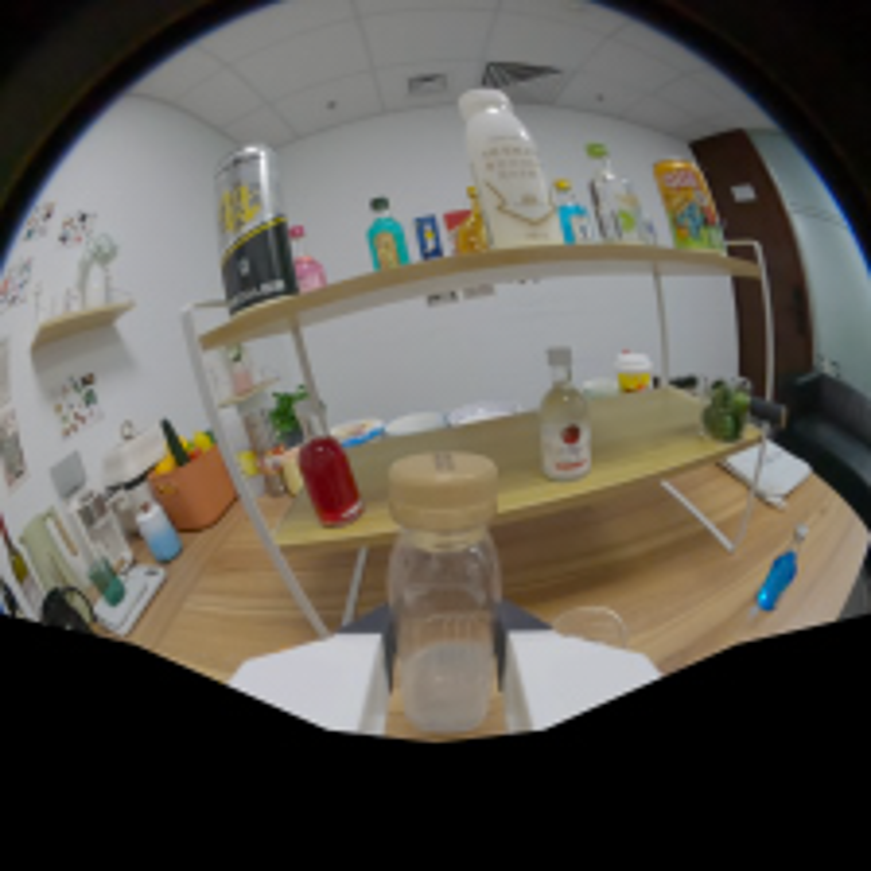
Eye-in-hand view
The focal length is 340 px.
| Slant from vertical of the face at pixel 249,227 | 0° |
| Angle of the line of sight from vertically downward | 70° |
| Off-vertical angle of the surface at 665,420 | 89° |
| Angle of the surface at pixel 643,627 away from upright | 90° |
